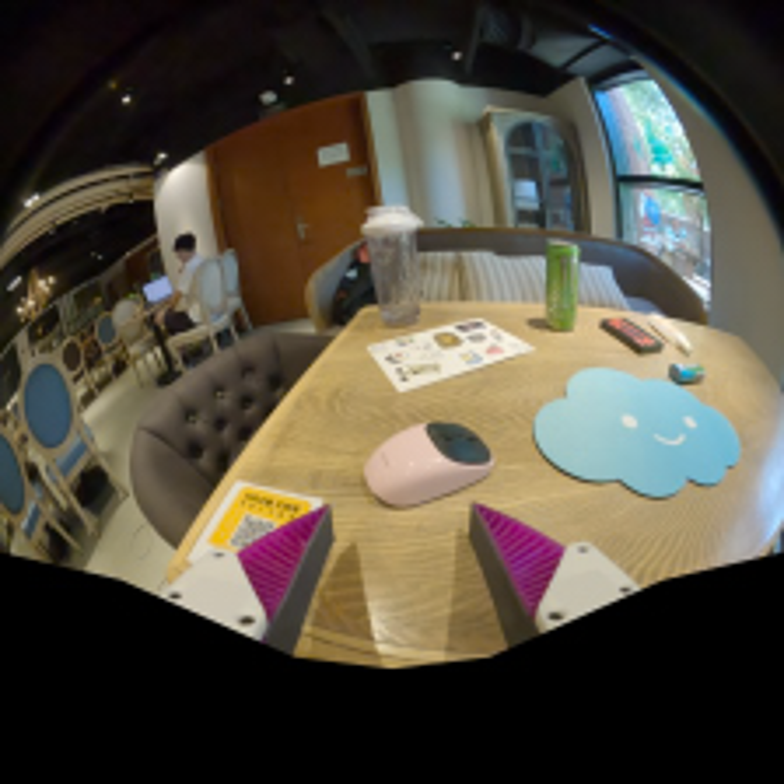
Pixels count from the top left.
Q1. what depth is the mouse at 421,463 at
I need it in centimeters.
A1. 22.7 cm, roughly.

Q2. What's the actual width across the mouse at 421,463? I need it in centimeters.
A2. It measures about 5.8 cm.

